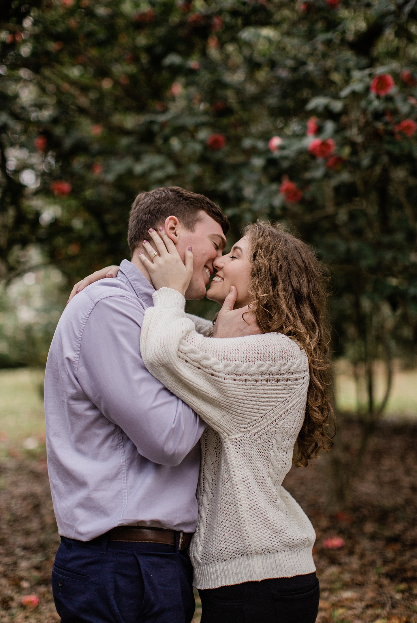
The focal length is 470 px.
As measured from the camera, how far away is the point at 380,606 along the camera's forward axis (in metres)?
3.58

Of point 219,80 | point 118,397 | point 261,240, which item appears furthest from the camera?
point 219,80

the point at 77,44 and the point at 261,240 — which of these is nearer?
the point at 261,240

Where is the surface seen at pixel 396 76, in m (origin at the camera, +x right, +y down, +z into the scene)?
(1.40, -1.75, 3.52)

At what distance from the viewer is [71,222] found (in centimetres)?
582

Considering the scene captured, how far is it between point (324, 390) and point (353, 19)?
389cm

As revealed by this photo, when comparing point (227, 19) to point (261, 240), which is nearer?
point (261, 240)

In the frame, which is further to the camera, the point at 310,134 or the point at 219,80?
the point at 219,80

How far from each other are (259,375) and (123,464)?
522 mm

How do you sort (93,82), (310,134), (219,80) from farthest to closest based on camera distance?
1. (93,82)
2. (219,80)
3. (310,134)

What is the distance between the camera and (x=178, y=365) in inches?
56.2

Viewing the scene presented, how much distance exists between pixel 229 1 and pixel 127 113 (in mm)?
1658

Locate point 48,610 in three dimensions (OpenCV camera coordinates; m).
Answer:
(-1.18, 2.20, 3.48)

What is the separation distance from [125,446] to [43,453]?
7.35 meters

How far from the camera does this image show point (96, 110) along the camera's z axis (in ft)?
17.0

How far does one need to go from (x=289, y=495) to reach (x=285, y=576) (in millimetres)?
318

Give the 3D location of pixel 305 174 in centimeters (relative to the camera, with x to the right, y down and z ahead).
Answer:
(81, -114, 392)

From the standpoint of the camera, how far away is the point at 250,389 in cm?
155

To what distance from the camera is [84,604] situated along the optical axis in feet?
4.78

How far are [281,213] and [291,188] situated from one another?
41 centimetres

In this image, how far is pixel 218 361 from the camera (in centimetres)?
150

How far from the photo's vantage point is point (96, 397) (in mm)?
1467

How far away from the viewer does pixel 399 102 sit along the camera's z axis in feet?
10.5
